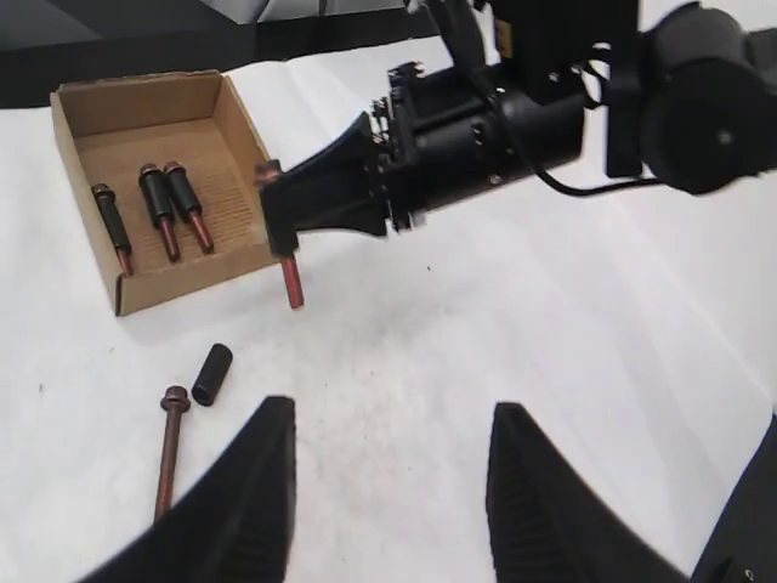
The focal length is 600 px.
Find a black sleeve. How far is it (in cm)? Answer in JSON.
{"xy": [213, 373], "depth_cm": 37.6}
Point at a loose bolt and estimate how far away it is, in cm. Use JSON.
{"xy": [166, 447], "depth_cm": 34.7}
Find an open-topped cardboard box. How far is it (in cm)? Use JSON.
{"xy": [194, 277], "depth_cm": 40.0}
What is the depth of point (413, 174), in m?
0.30
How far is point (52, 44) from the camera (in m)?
0.52
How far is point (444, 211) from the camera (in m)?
0.57
